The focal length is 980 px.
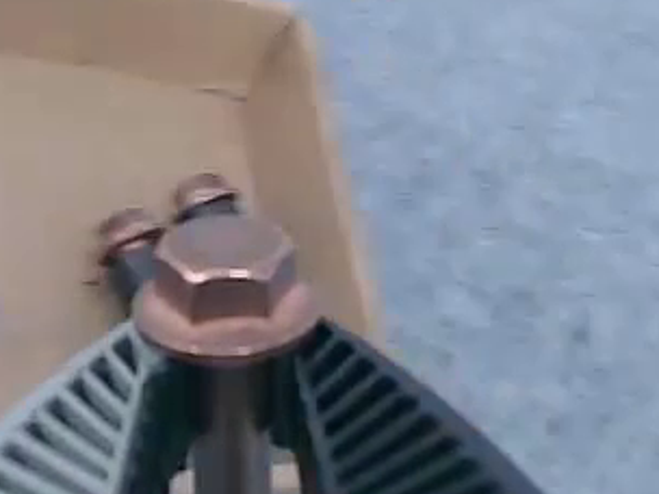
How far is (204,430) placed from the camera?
4.81 inches

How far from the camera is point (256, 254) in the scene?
116 millimetres

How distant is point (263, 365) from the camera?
4.56 inches

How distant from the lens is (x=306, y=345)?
0.118 m

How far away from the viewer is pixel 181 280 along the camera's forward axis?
0.115m

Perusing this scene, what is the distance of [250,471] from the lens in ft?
0.418

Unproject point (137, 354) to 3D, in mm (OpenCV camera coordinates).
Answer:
(-23, 13, 116)

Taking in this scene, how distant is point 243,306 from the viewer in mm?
115

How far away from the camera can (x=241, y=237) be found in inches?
4.69

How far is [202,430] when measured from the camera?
0.122m

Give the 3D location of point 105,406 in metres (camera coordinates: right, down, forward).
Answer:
(-0.024, 0.017, 0.106)

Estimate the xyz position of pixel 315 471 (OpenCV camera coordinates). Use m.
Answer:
(-0.001, 0.023, 0.103)
